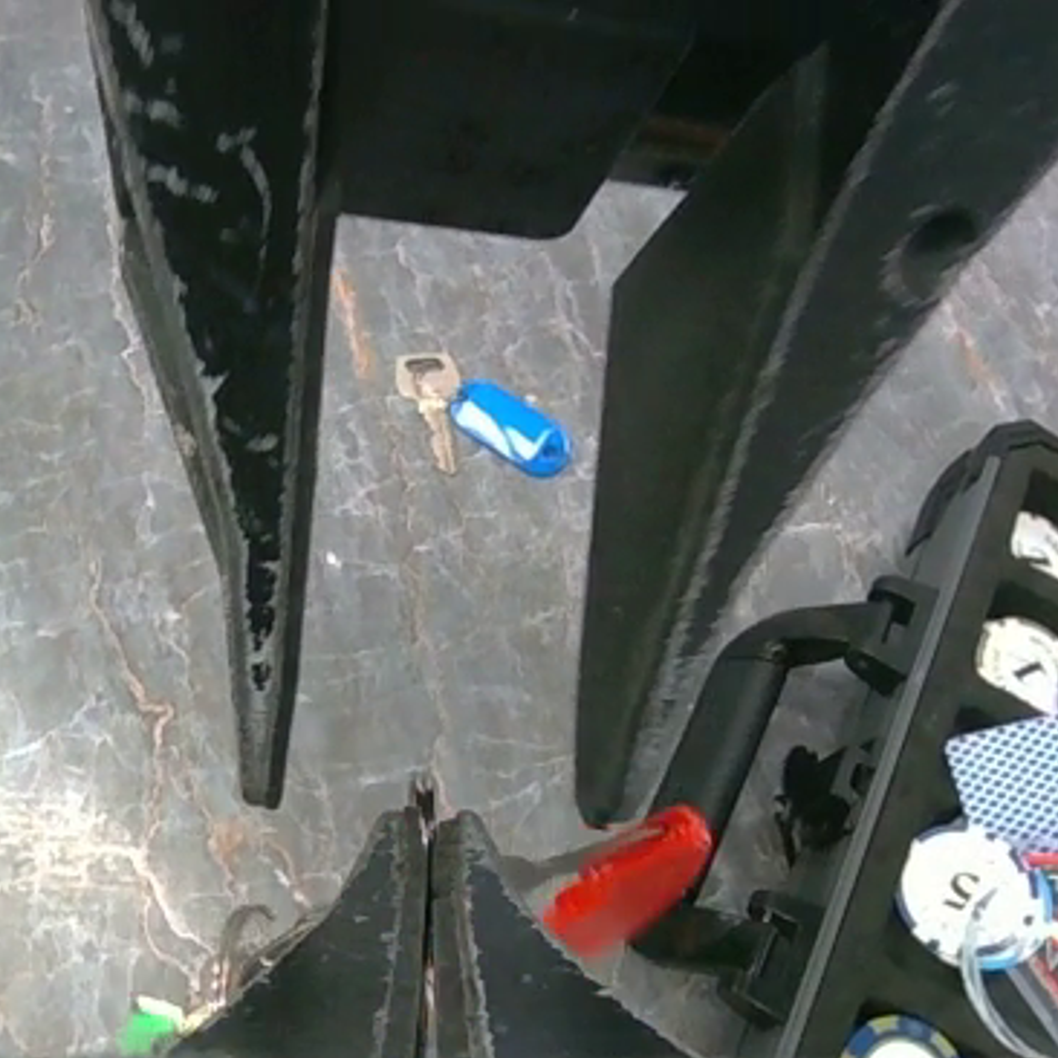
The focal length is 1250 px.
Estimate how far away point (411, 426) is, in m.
0.462
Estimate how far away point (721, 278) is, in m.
0.131
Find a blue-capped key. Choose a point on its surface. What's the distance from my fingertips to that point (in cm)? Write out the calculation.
Where the fingertips would meet: pixel (431, 836), depth ~ 15.0 cm
Blue-capped key: pixel (498, 417), depth ~ 46.5 cm
Ahead = object depth - fingertip depth = 46.5 - 15.0 = 31.5 cm
Right of the fingertips ~ 2.2 cm
Down from the fingertips ~ -12.0 cm
Straight-line distance = sqrt(ahead**2 + right**2 + down**2) = sqrt(31.5**2 + 2.2**2 + (-12.0)**2) = 33.8 cm
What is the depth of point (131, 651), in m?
0.407
